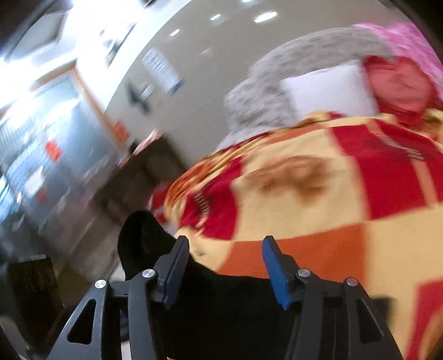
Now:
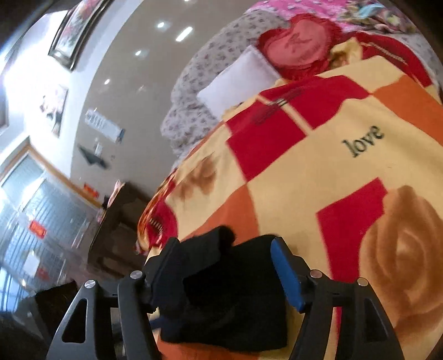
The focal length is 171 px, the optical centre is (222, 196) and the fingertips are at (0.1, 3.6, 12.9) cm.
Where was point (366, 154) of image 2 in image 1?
out of view
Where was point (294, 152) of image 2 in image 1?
[420, 216]
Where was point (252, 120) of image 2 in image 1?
[376, 151]
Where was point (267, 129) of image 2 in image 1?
[400, 175]
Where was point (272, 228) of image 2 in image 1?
[390, 287]
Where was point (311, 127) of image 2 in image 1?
[438, 200]
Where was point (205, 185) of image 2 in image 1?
[304, 194]
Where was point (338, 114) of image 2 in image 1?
out of view
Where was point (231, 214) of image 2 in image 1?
[342, 249]
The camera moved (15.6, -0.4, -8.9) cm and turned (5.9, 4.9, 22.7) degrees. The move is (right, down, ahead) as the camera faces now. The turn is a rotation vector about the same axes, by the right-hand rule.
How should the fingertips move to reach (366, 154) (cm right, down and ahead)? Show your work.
Match in image 1: out of view, so can't triangulate
Depth by eye ≈ 14.2 cm
Right of the camera ≈ 16.8 cm
Down from the camera ≈ -5.0 cm
Offset = (right, down, depth) - fingertips = (16.8, -5.0, 14.2) - (0.1, 3.6, 12.9) = (16.7, -8.6, 1.3) cm
If I closed now, would that point be between the fingertips? no
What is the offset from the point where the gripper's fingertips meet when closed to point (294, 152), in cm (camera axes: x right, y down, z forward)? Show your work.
Match in image 1: (420, 216)
Lens distortion: too large to triangulate
Depth by eye ≈ 22.6 cm
Right of the camera ≈ 10.4 cm
Down from the camera ≈ -6.4 cm
Offset = (right, down, depth) - fingertips = (10.4, -6.4, 22.6) - (0.1, 3.6, 12.9) = (10.3, -10.0, 9.7) cm
If I closed now, would that point be between the fingertips? no
